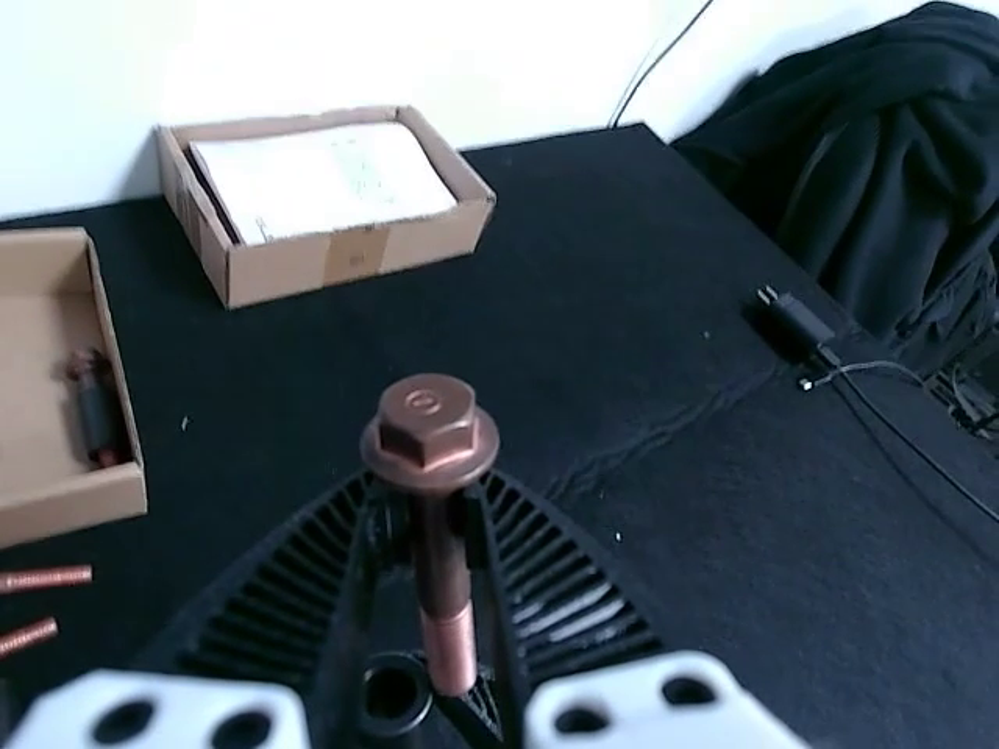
Which side of the image would the cardboard box located at (247, 273) move toward on its way to the copper bolt located at (42, 631), the left or the right?
left
Does the cardboard box located at (247, 273) need to move down or up in the image so that it reaches the copper bolt located at (42, 631)?
down
